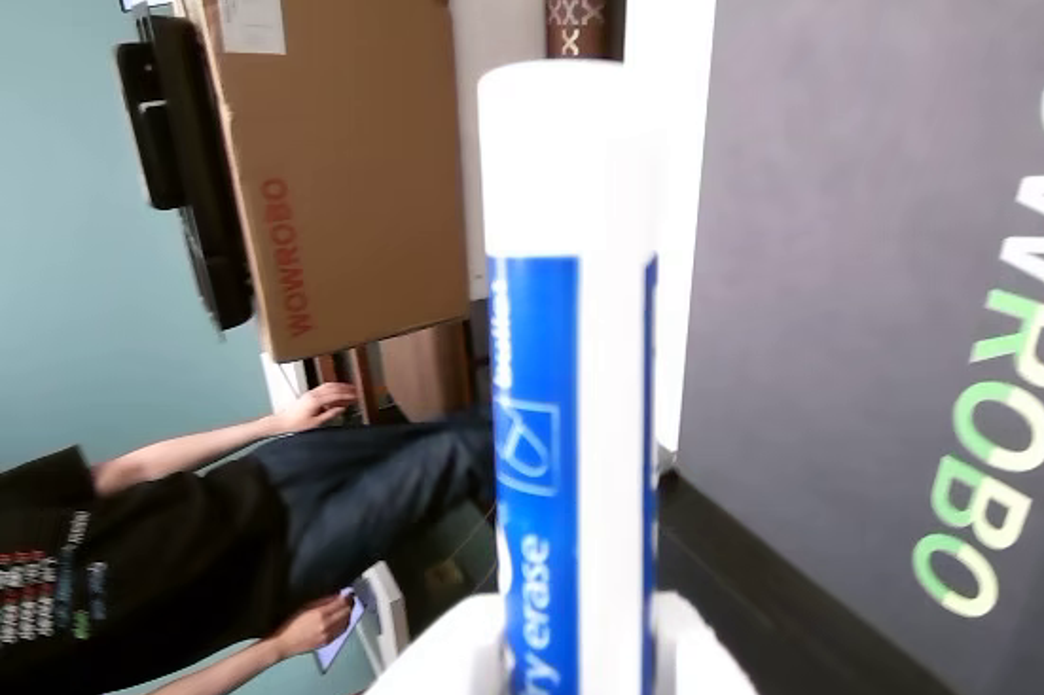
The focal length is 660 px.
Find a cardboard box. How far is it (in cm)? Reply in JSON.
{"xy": [326, 31], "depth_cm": 60.3}
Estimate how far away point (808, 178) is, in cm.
33.6
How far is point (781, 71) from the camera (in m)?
0.336
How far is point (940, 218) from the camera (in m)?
0.285
